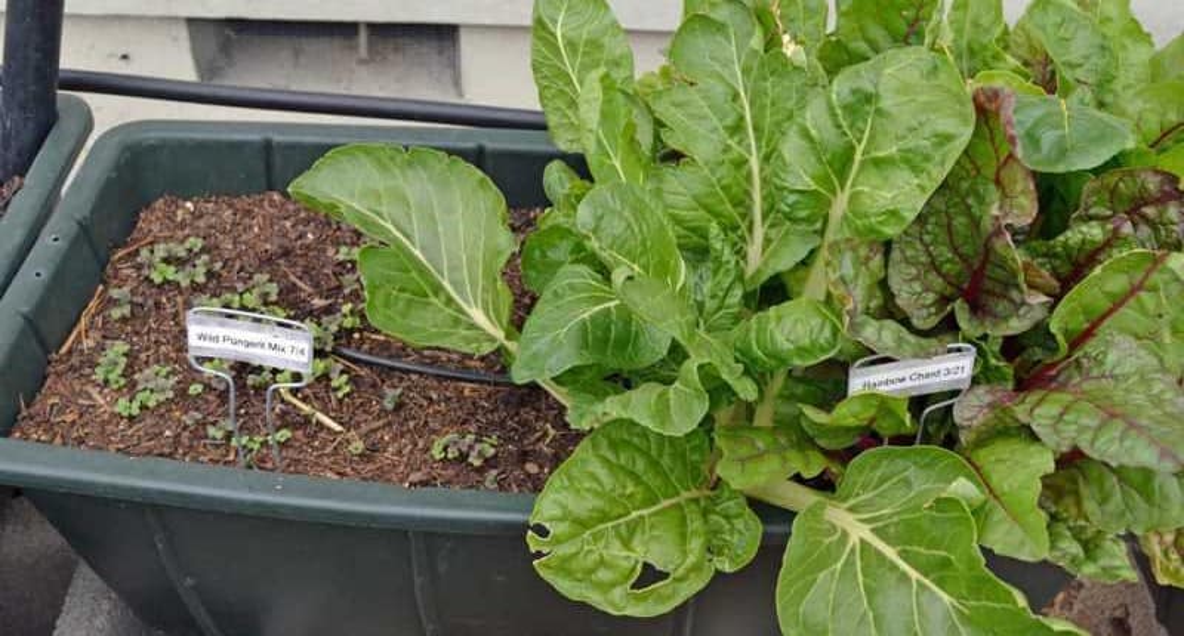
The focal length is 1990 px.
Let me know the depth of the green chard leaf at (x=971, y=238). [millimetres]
Roughly 1318 millimetres.
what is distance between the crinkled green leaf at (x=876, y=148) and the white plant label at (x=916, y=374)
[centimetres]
Roughly 15.1 centimetres.
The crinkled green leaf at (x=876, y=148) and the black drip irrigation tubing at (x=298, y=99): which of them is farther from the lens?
The black drip irrigation tubing.
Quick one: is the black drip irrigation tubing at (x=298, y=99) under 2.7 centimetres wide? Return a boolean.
True
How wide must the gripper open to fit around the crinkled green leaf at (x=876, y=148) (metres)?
Roughly 0.099 metres.
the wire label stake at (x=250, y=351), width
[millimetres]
Roughly 92 millimetres.
